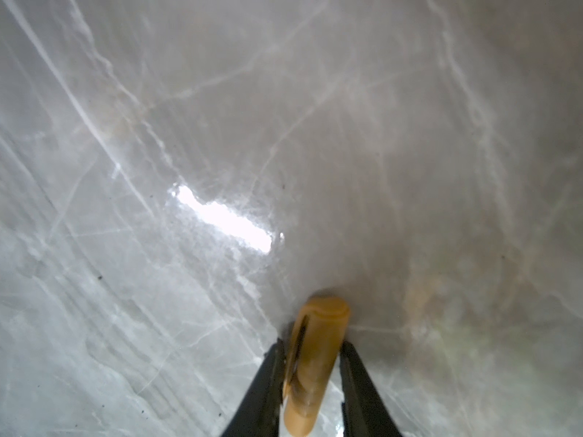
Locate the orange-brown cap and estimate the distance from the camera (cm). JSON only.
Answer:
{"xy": [320, 321], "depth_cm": 8.2}

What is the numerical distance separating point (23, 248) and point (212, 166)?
0.089 meters

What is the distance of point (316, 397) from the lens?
3.62 inches

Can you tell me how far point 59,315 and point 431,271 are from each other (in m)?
0.153

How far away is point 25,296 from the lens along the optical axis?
11.5cm

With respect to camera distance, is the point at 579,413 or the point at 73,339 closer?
the point at 579,413

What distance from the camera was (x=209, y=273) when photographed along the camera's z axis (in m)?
0.094

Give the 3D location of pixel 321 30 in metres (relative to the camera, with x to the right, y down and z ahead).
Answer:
(0.008, -0.045, 0.062)

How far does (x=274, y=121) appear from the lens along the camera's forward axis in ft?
0.236

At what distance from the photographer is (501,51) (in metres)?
0.056

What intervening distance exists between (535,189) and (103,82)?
0.423ft

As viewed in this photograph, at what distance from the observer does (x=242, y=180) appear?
0.261 feet

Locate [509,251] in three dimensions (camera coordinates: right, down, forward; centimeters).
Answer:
(6.8, 1.0, 7.1)

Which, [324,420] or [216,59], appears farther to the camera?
[324,420]

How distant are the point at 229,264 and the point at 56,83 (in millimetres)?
74

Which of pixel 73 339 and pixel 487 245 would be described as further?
pixel 73 339

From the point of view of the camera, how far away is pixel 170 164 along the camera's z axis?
0.082 meters

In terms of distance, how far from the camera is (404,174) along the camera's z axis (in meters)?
0.070
